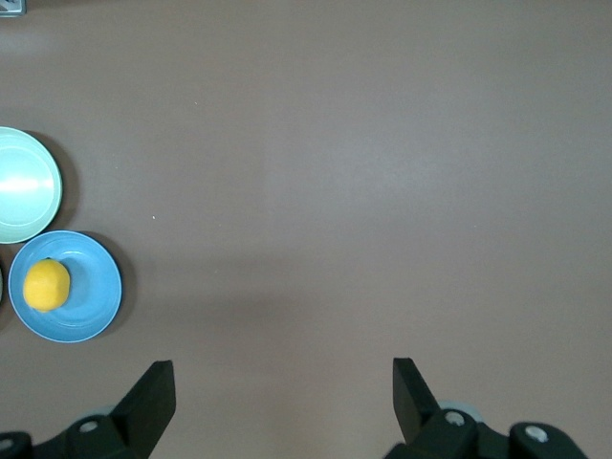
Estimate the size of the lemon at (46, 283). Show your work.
Actual size ≈ 8.7 cm
Edges: (43, 311), (49, 259)
Apparent size = √((49 - 43)² + (311 - 259)²) = 52 px
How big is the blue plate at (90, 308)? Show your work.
Actual size ≈ 19.6 cm
Edges: (64, 230), (64, 341)
Apparent size = 341 - 230 = 111 px
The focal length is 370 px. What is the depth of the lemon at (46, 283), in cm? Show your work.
Depth = focal length · actual size / apparent size = 370 · 8.7 / 52 = 61.9 cm
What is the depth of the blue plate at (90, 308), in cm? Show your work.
Depth = focal length · actual size / apparent size = 370 · 19.6 / 111 = 65.3 cm
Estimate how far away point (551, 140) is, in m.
0.621
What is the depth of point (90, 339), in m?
0.671
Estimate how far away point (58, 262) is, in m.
0.633
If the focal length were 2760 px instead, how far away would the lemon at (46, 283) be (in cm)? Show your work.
Depth = focal length · actual size / apparent size = 2760 · 8.7 / 52 = 461.8 cm
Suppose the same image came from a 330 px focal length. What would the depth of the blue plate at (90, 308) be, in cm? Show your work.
Depth = focal length · actual size / apparent size = 330 · 19.6 / 111 = 58.3 cm
